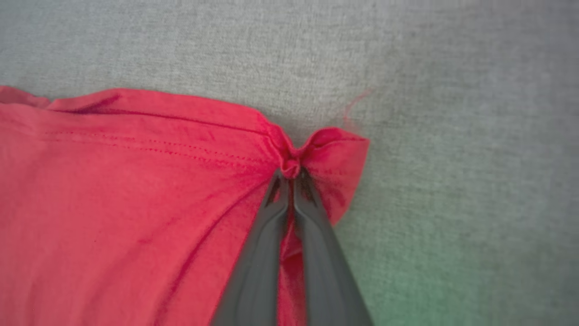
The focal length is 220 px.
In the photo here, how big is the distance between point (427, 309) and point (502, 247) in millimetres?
38

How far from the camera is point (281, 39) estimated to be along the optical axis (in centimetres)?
11.2

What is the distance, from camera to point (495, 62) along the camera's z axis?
0.08m

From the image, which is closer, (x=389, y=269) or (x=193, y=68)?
(x=389, y=269)

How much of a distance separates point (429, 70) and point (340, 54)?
1.52 inches

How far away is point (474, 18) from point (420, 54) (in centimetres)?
2.3

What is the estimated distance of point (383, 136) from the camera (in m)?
0.10

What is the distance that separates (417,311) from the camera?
0.289 ft

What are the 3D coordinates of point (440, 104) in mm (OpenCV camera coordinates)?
(62, -23, 88)

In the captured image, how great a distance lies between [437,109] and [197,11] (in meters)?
0.14

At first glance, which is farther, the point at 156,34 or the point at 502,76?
the point at 156,34

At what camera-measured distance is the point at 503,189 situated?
0.259ft

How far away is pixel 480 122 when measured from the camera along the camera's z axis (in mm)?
82

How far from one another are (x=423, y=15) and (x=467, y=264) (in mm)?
102

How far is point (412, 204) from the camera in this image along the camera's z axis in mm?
91

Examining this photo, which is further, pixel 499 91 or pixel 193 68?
pixel 193 68

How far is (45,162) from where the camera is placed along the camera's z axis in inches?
6.13

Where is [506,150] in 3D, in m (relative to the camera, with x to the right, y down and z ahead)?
(0.082, -0.004, 0.079)

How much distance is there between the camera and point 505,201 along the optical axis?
0.08 m

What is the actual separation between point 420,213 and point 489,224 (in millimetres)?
24

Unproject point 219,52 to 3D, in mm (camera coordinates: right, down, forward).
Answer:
(-39, -60, 123)
